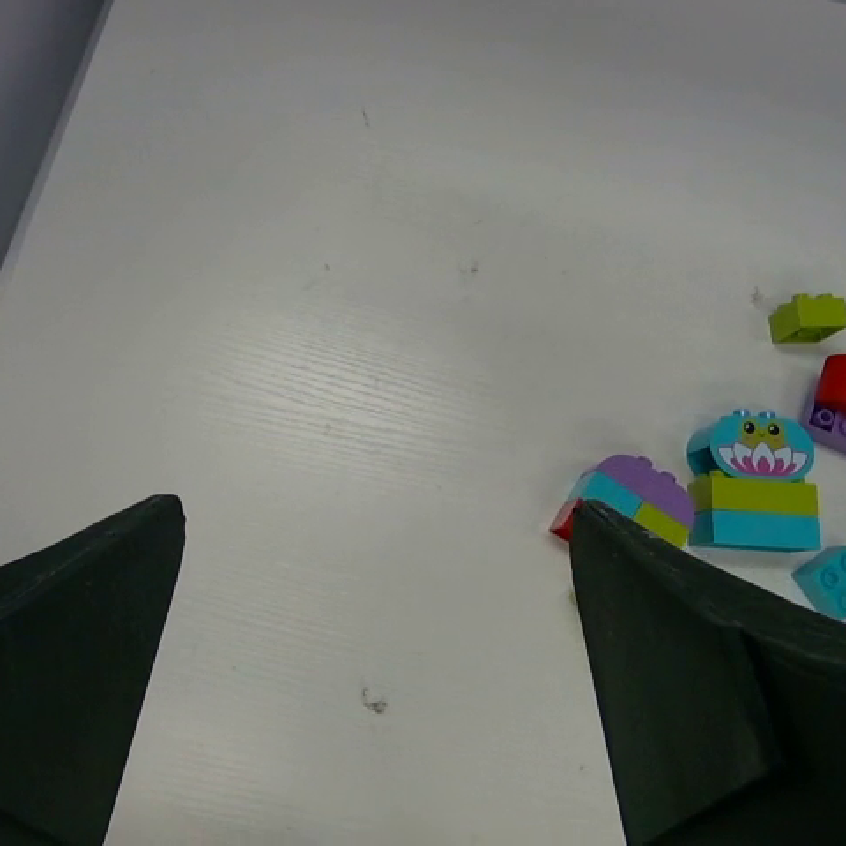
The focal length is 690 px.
To line the gripper up with the small lime green brick at column 809, row 318, it needs to move 25.6 cm to the right.
Depth-wise, along the approach, the purple brick at column 832, row 430 lies in front of the fingers by 18.4 cm.
From the lens, the small lime green brick at column 809, row 318 is about 41.6 cm away.
In camera coordinates, the little teal brick at column 836, row 582 has a depth of 39.0 cm.
